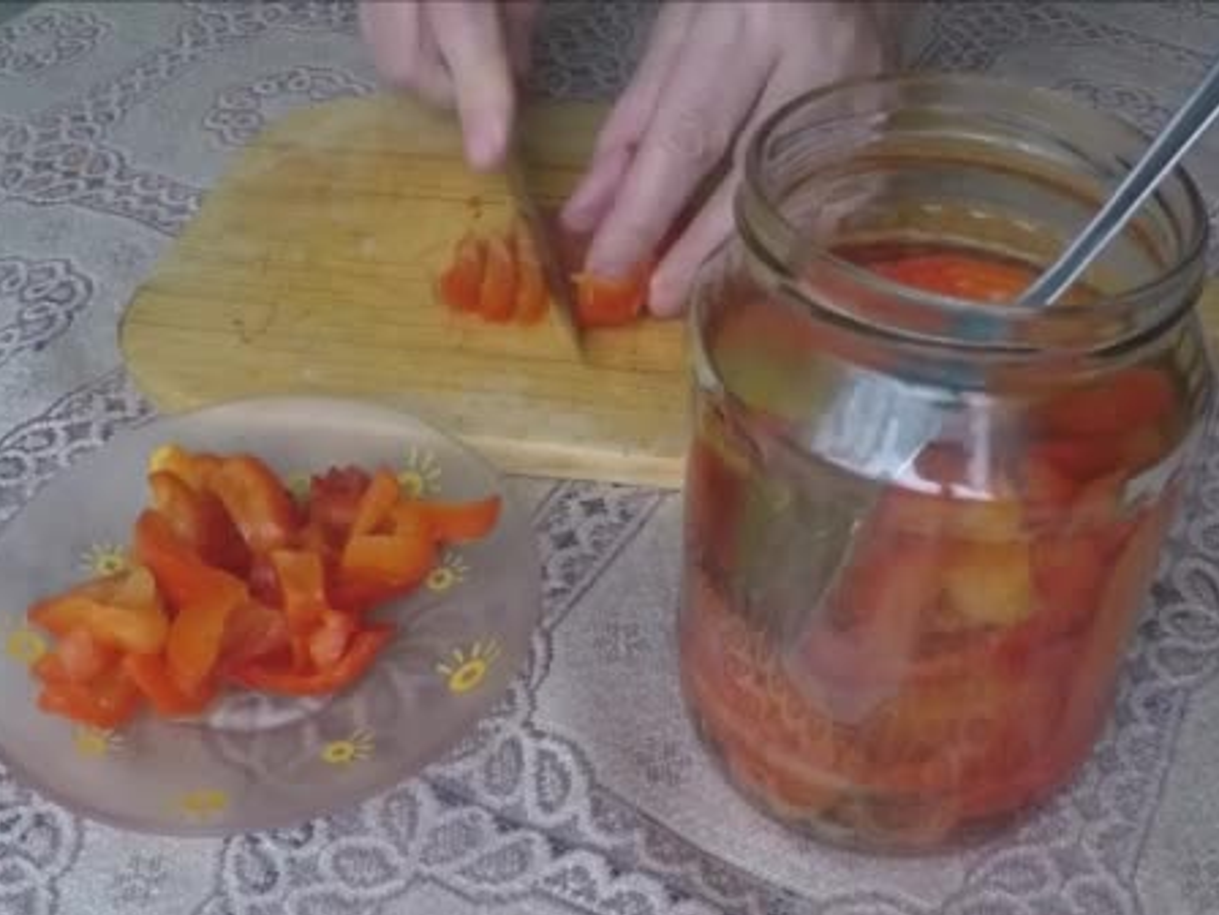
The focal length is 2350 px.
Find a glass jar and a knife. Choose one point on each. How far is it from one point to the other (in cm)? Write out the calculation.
Glass jar: at (929, 458), depth ≈ 49.7 cm
Knife: at (542, 243), depth ≈ 73.3 cm
Offset in the image plane ≈ 12.1 cm
Depth offset = 73.3 - 49.7 = 23.6 cm
Total distance = √(offset in the image plane² + depth offset²) = √(12.1² + 23.6²) = 26.5 cm
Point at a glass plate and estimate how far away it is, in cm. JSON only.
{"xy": [251, 731], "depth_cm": 57.0}
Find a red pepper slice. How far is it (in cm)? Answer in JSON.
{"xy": [322, 676], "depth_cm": 57.2}
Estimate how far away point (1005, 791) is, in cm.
54.8
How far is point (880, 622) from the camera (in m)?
0.513
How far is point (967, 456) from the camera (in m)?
0.496
